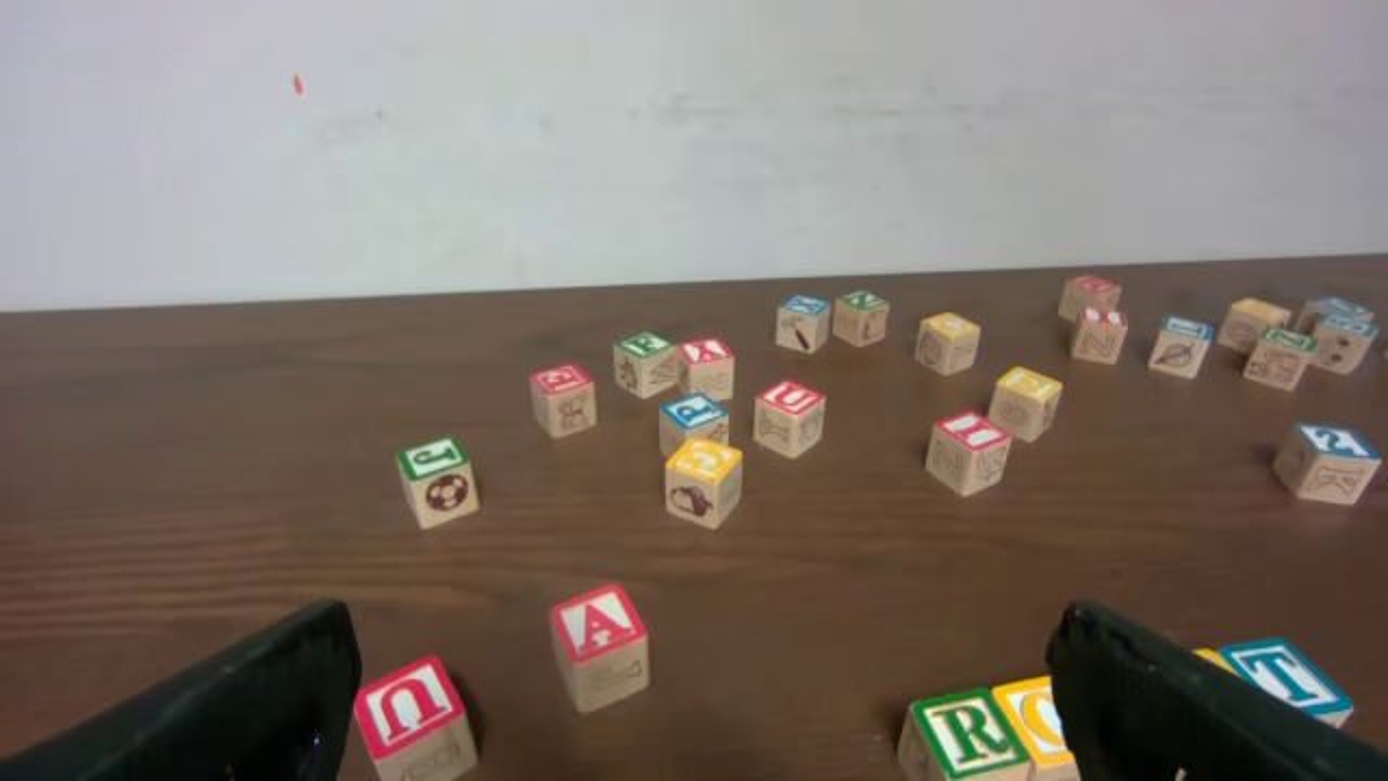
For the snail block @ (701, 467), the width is 38 millimeters.
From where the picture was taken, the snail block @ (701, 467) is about 349 millimeters away.
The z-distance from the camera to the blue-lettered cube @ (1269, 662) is 252 millimeters.
